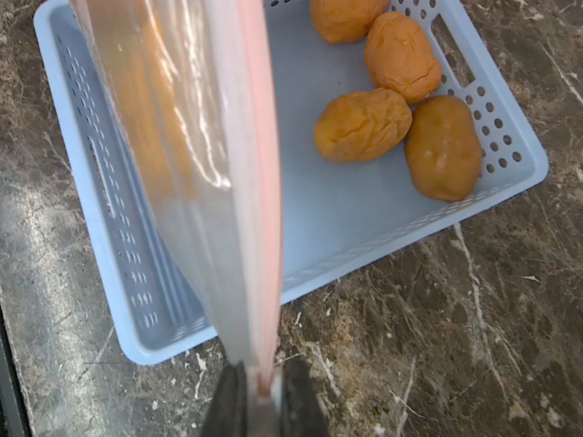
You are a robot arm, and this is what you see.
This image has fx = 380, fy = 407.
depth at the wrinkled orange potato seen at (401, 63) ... 34 centimetres
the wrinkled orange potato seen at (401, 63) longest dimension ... 8 centimetres
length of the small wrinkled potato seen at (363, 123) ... 9 centimetres
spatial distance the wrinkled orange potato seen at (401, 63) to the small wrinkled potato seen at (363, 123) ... 7 centimetres
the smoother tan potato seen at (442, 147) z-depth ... 32 centimetres
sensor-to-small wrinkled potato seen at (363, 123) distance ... 32 centimetres
